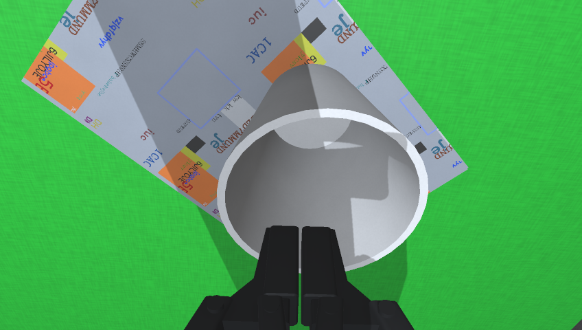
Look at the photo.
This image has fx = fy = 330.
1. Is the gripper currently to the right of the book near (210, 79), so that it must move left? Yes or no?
yes
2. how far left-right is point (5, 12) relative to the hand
left by 16.6 cm
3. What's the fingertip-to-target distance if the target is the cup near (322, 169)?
around 7.8 cm
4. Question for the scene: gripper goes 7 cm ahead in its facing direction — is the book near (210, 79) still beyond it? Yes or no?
yes
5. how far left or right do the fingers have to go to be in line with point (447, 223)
right by 12.2 cm
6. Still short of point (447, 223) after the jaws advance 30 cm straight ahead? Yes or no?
no
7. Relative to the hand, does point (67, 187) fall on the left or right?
left
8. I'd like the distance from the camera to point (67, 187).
around 25.5 cm
